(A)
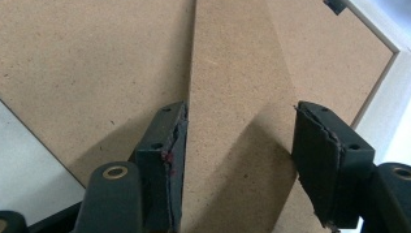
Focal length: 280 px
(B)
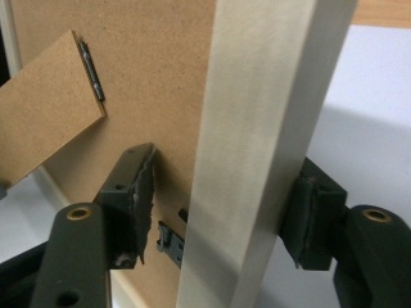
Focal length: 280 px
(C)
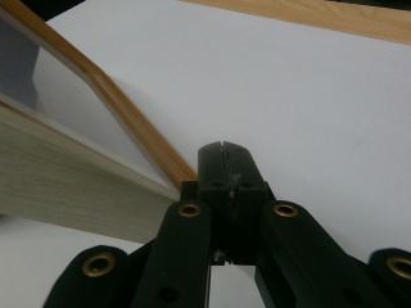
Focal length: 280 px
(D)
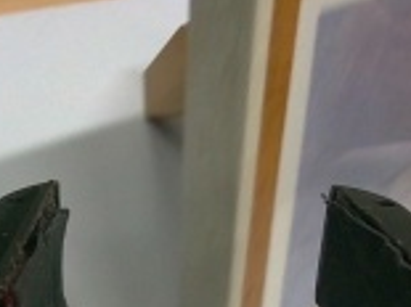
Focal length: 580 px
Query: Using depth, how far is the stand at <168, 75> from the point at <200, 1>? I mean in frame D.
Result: 0.179 metres
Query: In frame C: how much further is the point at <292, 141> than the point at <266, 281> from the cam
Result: 0.128 metres
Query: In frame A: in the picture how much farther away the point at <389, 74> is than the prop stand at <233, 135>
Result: 0.085 metres
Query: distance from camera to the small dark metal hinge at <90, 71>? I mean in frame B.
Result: 0.139 metres
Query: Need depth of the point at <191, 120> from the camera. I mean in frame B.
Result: 0.090 metres
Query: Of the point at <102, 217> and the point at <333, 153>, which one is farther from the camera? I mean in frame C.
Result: the point at <333, 153>
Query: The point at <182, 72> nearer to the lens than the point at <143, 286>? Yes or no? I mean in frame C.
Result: no
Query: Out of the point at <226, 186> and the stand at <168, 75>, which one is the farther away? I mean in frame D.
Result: the stand at <168, 75>
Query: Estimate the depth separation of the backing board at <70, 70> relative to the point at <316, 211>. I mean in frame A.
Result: 0.033 metres
